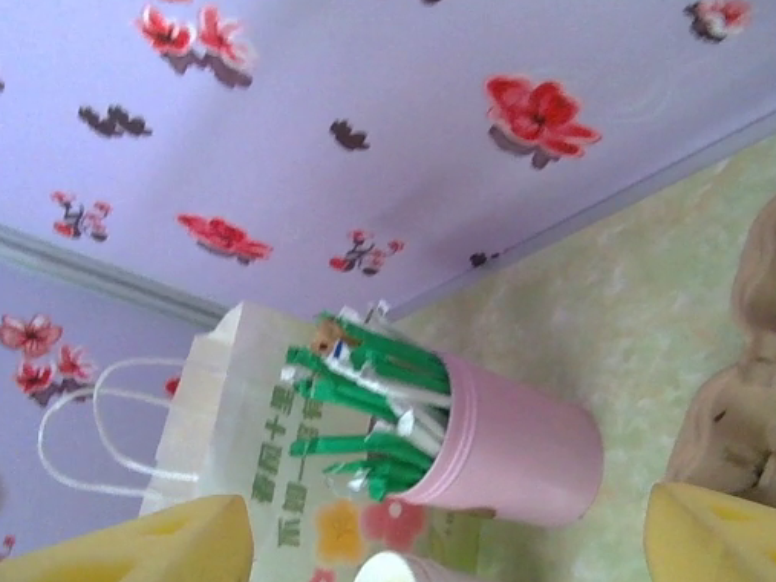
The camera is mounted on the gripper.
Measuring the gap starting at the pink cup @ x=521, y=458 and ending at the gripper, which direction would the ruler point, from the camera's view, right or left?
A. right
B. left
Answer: B.
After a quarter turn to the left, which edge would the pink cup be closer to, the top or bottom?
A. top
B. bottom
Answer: A.
